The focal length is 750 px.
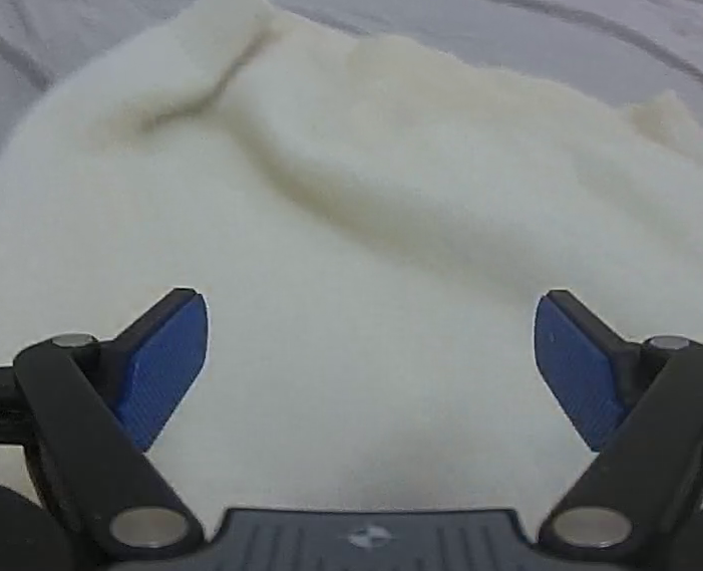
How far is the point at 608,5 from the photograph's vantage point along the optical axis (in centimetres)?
66.3

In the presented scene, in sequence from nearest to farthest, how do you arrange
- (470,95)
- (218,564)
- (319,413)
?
(218,564) < (319,413) < (470,95)

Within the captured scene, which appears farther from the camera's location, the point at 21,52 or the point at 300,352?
the point at 21,52

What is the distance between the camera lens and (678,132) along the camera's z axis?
17.68 inches

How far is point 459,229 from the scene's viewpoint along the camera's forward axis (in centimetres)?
34.6

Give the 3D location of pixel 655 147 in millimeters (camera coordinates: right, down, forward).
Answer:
(190, -81, 437)

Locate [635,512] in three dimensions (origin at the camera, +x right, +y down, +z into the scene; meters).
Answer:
(0.027, 0.023, 0.067)

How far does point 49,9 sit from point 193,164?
0.20 metres

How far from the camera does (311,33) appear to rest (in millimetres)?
394

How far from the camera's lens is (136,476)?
74 mm

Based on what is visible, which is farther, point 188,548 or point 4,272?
point 4,272

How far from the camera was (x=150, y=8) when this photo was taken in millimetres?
495

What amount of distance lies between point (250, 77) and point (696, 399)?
1.054 ft

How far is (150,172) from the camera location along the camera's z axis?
347 mm

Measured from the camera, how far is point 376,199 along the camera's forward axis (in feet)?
1.11

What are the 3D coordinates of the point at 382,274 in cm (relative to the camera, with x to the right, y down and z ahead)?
(1.4, -0.5, 33.1)

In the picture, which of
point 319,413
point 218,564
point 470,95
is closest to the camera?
point 218,564

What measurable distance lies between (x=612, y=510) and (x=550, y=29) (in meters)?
0.61

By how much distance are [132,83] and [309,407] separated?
185mm

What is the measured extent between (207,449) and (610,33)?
54.8 centimetres

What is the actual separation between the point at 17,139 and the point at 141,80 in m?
0.07

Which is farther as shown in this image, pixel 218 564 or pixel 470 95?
pixel 470 95

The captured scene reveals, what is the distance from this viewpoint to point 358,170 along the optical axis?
13.31 inches
